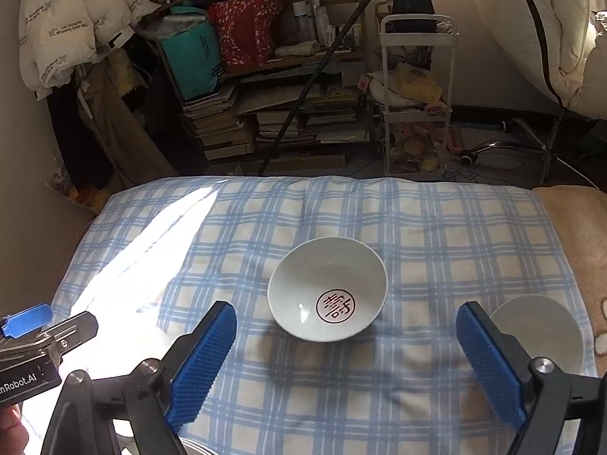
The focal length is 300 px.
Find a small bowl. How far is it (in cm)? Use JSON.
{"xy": [327, 289], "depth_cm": 31.6}
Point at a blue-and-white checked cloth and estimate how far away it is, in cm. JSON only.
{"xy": [377, 427], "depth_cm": 22.4}
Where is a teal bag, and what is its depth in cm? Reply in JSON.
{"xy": [192, 53], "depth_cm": 71.6}
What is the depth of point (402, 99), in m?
0.747
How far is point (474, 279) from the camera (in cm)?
30.7
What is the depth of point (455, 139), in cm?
111.7
